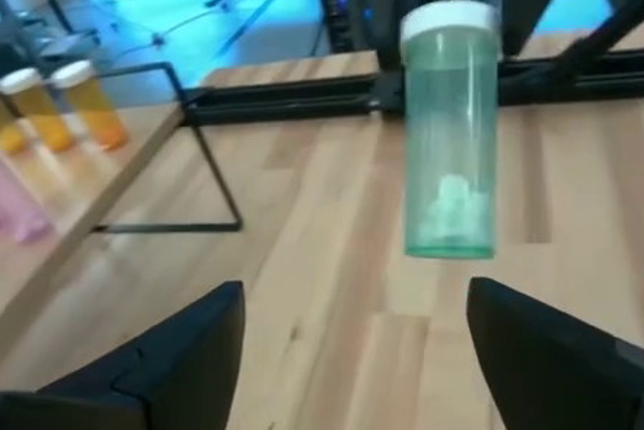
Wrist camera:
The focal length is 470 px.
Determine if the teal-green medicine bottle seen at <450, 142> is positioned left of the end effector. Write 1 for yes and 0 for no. 0
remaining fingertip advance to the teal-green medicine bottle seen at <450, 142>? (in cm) 1.7
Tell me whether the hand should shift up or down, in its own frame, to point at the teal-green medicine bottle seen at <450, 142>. up
